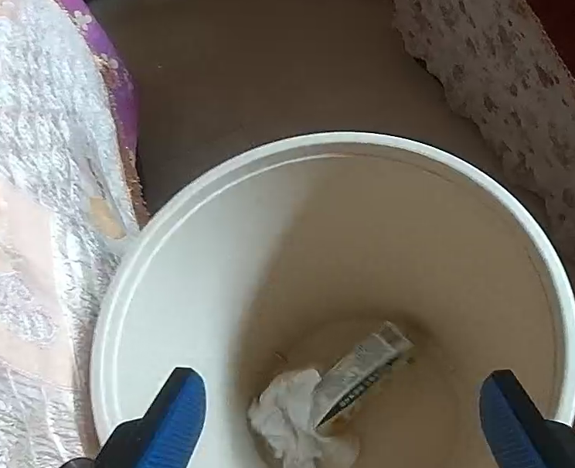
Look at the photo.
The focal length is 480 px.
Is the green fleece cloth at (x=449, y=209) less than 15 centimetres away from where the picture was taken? not found
How far off is the surface at (x=490, y=62) from whoever took this picture? No need to be exact. 54 centimetres
Range to the white waste bucket at (x=549, y=261)? No need to be exact. 22 centimetres
Is the surface at (x=545, y=299) in excess of 34 centimetres from the lens? no
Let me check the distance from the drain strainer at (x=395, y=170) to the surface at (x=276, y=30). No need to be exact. no drain strainer visible
